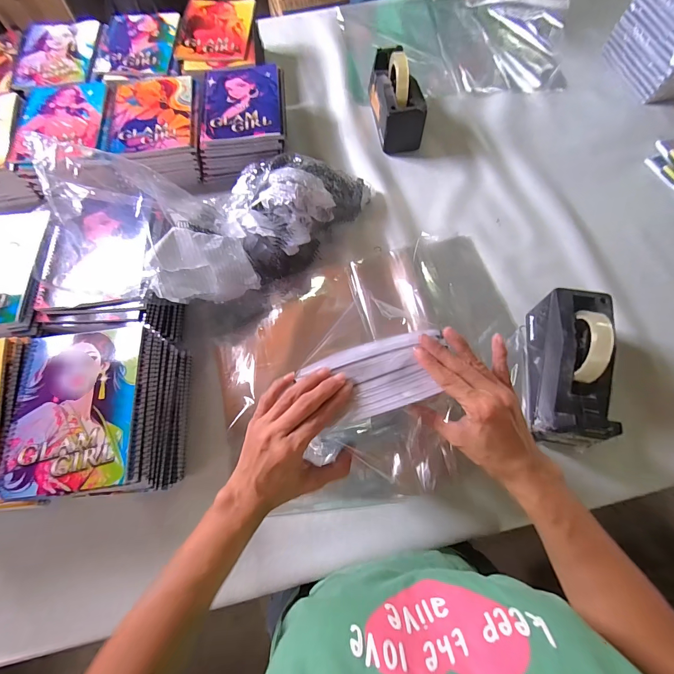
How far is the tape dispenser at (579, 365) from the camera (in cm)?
46.1
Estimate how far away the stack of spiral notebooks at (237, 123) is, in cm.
68.8
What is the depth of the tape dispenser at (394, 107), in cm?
68.1
